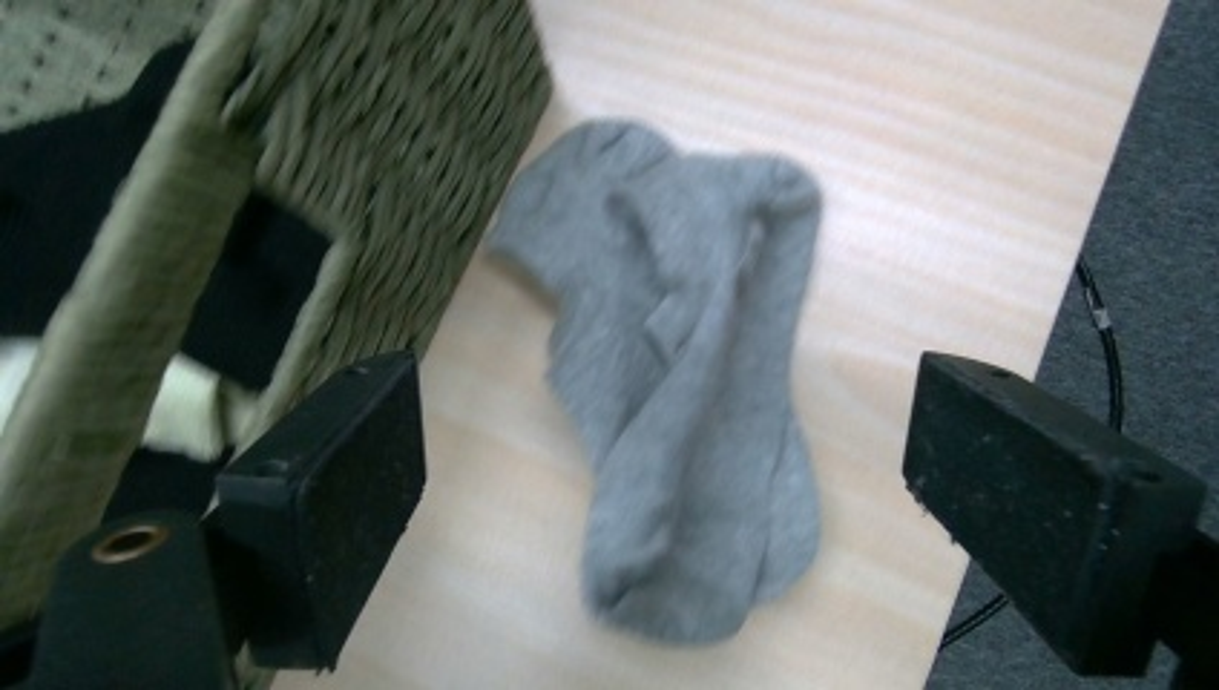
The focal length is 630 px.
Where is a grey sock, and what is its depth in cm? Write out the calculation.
Location: (656, 237)
Edge pixels: (654, 136), (654, 636)
Apparent size = 636 - 136 = 500 px
Real size ≈ 15.6 cm
Distance = focal length × real size / apparent size = 630 × 15.6 / 500 = 19.7 cm
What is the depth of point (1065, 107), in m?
0.200
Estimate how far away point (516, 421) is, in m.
0.204
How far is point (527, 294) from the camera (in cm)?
20.9
